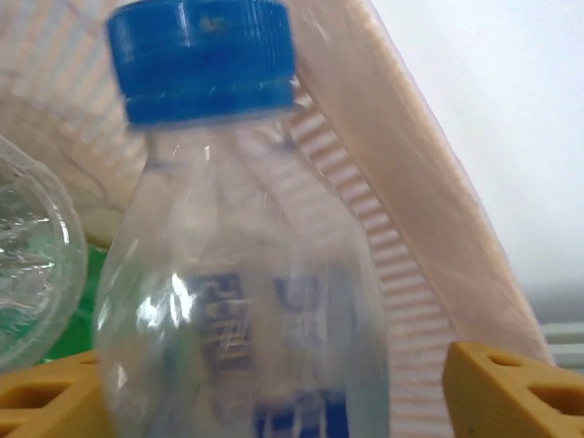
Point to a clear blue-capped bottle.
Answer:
(237, 281)

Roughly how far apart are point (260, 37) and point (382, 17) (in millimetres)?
261

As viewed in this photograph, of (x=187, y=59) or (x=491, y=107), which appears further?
(x=491, y=107)

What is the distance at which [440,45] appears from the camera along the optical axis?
279mm

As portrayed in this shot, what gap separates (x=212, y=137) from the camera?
0.072m

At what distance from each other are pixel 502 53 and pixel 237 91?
27.0 centimetres

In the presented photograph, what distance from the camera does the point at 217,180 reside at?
0.235 feet

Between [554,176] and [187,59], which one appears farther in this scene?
[554,176]

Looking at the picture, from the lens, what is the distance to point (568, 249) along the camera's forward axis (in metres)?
0.331

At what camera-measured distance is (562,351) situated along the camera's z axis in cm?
32.0

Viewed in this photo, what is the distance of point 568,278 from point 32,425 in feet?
1.357

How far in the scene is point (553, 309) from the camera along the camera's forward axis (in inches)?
14.11

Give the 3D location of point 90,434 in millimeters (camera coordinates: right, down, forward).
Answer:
(-37, 39, 69)

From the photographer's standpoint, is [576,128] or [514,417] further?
[576,128]

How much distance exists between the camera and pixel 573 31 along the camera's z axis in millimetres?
241

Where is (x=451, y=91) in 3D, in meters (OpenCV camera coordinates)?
(0.124, -0.099, 0.295)

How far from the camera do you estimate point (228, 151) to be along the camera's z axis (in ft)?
0.237

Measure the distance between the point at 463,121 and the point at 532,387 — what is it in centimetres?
27.6
